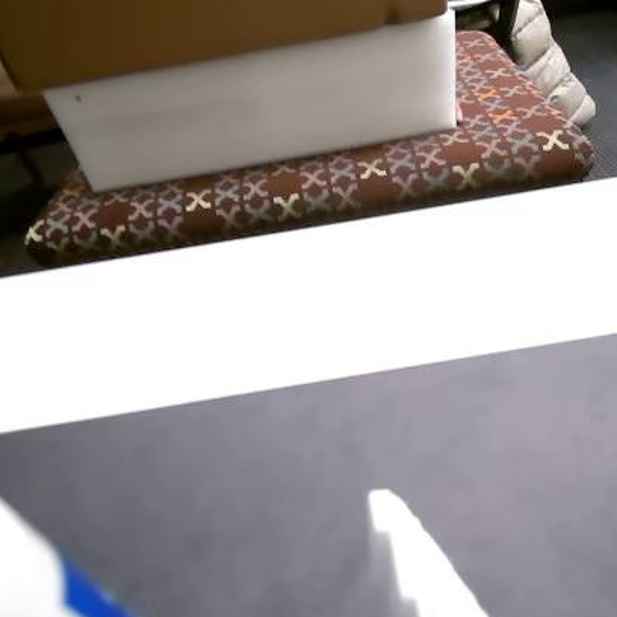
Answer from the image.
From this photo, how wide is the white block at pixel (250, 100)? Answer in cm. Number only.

10.8

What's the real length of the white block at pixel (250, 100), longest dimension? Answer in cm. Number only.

39.6

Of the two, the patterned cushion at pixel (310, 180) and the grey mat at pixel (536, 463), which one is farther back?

patterned cushion

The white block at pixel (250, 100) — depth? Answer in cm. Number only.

51.7

